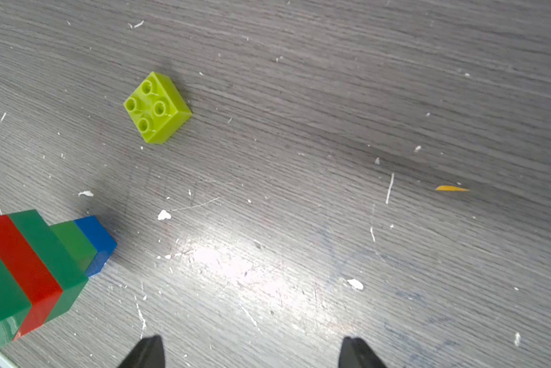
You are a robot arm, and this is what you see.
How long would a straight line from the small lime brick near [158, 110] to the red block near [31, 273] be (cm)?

Approximately 11.8 cm

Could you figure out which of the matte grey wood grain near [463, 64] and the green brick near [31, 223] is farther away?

The green brick

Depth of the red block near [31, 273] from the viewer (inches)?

Approximately 7.5 in

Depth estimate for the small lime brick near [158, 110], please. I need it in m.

Approximately 0.213 m

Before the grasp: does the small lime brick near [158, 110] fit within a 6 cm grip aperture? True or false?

True

